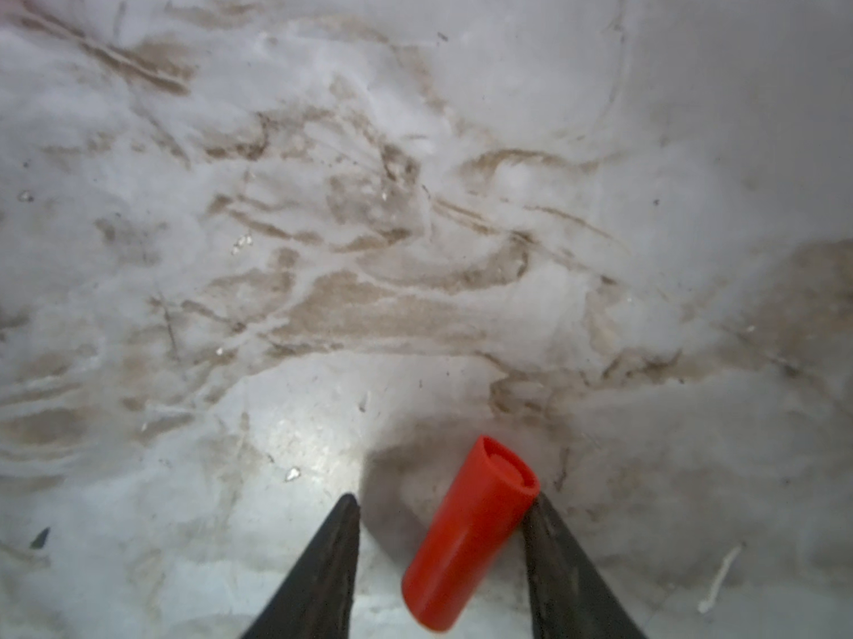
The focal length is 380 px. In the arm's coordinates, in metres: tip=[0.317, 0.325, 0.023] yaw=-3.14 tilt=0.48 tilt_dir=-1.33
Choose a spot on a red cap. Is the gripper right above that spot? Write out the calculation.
Red cap: at (469, 536)
Spot straight below the gripper: (437, 513)
Gap right in the picture ≈ 0.008 m
Gap up in the picture ≈ -0.001 m
Picture right, in the arm's axes = (cos(yaw), sin(yaw)) = (cos(-3.14), sin(-3.14)) = (-1.000, -0.002)
Picture up, in the arm's axes = (-sin(yaw), cos(yaw)) = (0.002, -1.000)
Move = gap right × picture right + gap up × picture up = 0.008 × (-1.000, -0.002) + (-0.001) × (0.002, -1.000) = (-0.008, 0.001) m
Goal = tip + move = (0.317, 0.325) + (-0.008, 0.001) = (0.309, 0.326) m
Length of the move = √((-0.008)² + 0.001²) = 0.008 m
Lined up (within 0.02 m)? 0.008 < 0.02, so yes
